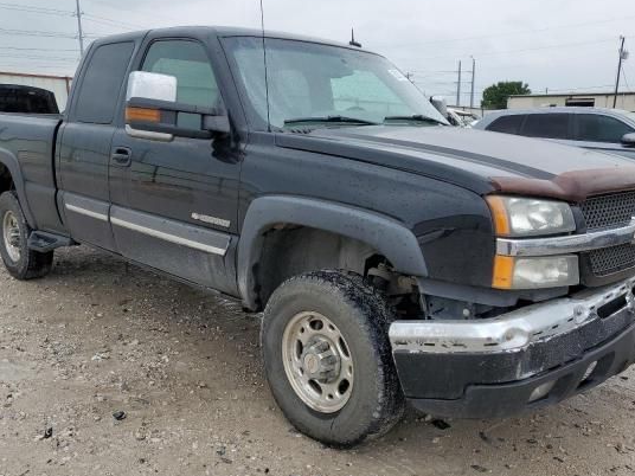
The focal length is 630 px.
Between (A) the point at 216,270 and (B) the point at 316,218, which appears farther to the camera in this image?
(A) the point at 216,270

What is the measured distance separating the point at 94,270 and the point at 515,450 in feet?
13.8

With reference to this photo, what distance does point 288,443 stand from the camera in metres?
2.86

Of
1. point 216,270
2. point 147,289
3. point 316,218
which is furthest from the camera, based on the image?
point 147,289

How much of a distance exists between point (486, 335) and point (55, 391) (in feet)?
7.71

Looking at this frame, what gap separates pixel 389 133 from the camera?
3.08m

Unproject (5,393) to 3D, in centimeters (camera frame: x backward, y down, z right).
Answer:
(-330, 82, -165)

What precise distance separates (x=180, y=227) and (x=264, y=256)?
0.60 metres

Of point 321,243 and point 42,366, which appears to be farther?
point 42,366

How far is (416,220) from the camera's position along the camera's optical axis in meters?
2.35

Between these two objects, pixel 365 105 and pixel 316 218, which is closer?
pixel 316 218

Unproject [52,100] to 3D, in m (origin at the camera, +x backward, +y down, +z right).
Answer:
(-9.08, -1.99, -3.82)

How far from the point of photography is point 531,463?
2.76 meters

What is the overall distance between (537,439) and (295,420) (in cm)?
116

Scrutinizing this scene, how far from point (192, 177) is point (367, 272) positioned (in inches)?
42.6

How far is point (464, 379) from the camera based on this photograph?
228 cm

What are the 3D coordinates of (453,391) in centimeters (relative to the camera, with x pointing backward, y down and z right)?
(-232, 57, 51)

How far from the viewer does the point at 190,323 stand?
4434 mm

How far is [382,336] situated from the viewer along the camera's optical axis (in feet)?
8.25

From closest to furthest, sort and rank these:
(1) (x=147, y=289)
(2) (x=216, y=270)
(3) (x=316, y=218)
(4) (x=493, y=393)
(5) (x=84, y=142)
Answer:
1. (4) (x=493, y=393)
2. (3) (x=316, y=218)
3. (2) (x=216, y=270)
4. (5) (x=84, y=142)
5. (1) (x=147, y=289)

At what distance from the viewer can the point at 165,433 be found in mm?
2930

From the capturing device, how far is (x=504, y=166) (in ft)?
8.04

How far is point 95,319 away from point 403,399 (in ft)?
8.97
